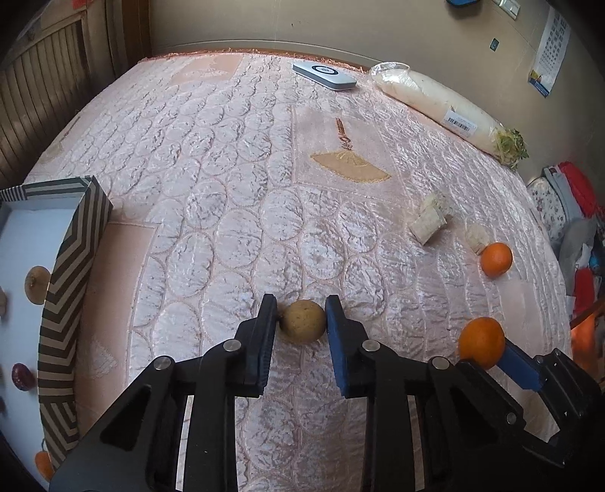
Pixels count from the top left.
The distance separating the brown round fruit at (303, 322) and the pink quilted bedcover at (235, 181) is roughly 11.4 centimetres.
The distance from the camera to the brown round fruit at (303, 322) comes out to 10.7 centimetres.
Between the pink quilted bedcover at (235, 181) and the orange at (481, 342), the nearer to the camera turns out to be the orange.
In the real scene, the orange at (481, 342) and the surface at (464, 182) are separated by 22.3 centimetres, point to point.
